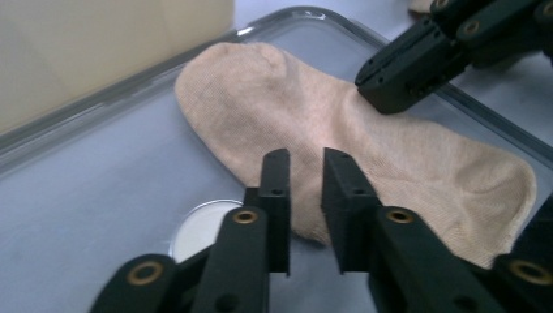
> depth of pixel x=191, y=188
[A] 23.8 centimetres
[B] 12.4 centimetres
[B] 12.4 centimetres
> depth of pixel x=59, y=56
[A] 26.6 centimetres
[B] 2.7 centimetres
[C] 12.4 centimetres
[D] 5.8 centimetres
[C] 12.4 centimetres
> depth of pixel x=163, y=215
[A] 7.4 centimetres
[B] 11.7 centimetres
[B] 11.7 centimetres
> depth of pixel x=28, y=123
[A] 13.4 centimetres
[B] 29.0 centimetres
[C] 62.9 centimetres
[A] 13.4 centimetres
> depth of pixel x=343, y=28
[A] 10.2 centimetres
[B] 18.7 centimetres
[B] 18.7 centimetres
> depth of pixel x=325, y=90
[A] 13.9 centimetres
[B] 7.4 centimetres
[A] 13.9 centimetres
